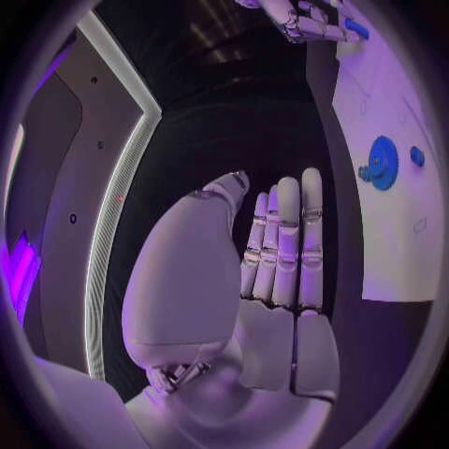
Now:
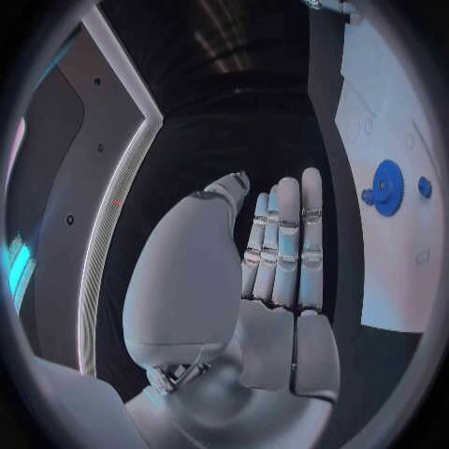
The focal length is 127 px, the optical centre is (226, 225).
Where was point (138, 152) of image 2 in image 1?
[138, 147]
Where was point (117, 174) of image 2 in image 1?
[117, 170]
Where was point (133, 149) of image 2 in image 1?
[132, 144]
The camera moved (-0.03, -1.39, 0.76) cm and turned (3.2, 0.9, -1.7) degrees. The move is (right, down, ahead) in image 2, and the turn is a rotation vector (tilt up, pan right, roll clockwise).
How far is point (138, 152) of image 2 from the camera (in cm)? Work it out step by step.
Match in image 1: (138, 147)
Lens distortion: too large to triangulate
Estimated depth: about 130.2 cm
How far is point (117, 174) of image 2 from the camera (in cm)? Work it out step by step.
Match in image 1: (117, 170)
Lens distortion: too large to triangulate
Estimated depth: about 116.9 cm
